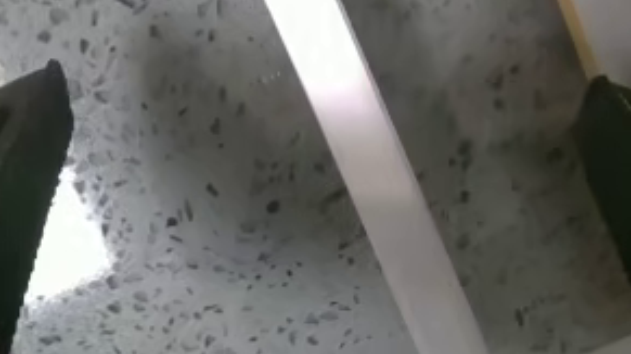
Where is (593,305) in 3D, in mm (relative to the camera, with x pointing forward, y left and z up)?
(174, -66, -30)

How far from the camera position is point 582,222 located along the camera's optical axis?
0.169 m

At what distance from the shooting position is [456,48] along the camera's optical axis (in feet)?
0.520

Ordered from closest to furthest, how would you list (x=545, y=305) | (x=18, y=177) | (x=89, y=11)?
(x=18, y=177)
(x=89, y=11)
(x=545, y=305)

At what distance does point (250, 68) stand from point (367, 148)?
0.157 ft

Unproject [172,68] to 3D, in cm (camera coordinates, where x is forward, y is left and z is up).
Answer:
(15.4, 3.2, 2.4)

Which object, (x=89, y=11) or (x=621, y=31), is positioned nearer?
(x=621, y=31)

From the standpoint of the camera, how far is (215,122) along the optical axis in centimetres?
15.8

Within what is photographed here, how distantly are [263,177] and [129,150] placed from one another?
0.102ft

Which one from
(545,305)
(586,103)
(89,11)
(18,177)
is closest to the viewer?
(18,177)

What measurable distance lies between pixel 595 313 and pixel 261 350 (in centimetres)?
8.0

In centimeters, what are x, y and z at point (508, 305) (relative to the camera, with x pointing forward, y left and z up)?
(17.2, -4.5, -3.0)

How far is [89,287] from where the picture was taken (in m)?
0.163

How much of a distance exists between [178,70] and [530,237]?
0.090 m

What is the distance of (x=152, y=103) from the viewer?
156 mm

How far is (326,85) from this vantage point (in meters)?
0.116

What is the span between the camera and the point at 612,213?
0.119 metres

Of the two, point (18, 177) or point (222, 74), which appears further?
point (222, 74)

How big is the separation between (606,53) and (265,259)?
84mm

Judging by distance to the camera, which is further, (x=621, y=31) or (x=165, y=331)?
(x=165, y=331)

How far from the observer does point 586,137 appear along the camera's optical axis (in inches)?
4.99

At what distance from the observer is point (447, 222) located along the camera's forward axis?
167 mm

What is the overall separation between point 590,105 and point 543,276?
0.059 meters
